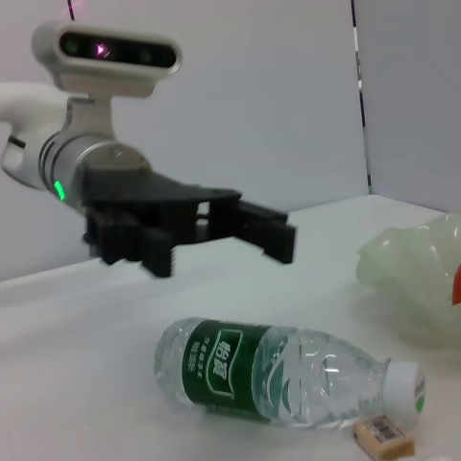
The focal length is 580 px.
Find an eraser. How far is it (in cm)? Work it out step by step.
Position in the image: (383, 434)
Endpoints: (354, 438), (412, 438)
Apparent size = 412 - 354 = 58 px
Real size ≈ 3.4 cm
Depth = focal length * real size / apparent size = 580 * 3.4 / 58 = 34.0 cm
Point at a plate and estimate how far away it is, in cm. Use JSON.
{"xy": [429, 269], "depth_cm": 54.9}
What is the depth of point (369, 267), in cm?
48.4
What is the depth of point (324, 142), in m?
0.917
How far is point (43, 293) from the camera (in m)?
0.718
